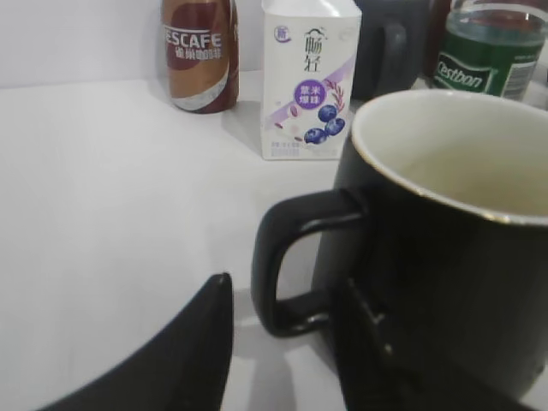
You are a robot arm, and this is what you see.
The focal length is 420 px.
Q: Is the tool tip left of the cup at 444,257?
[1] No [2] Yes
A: 2
